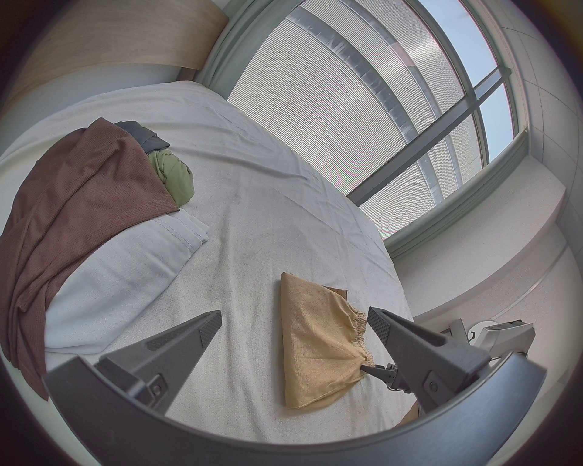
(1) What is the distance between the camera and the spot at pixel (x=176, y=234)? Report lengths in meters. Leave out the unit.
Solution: 0.202
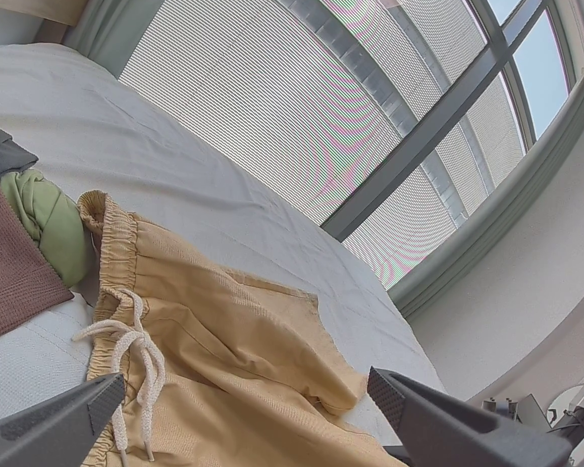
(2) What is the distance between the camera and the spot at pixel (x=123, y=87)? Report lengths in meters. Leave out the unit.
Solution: 0.734
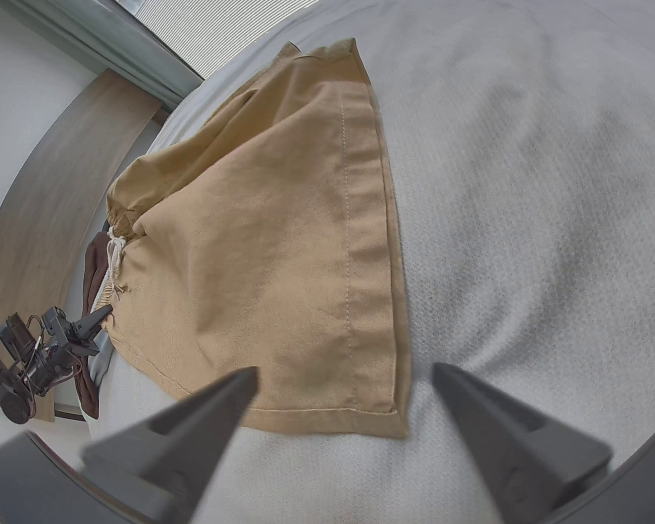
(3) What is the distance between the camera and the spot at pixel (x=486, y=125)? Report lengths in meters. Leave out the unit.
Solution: 0.085
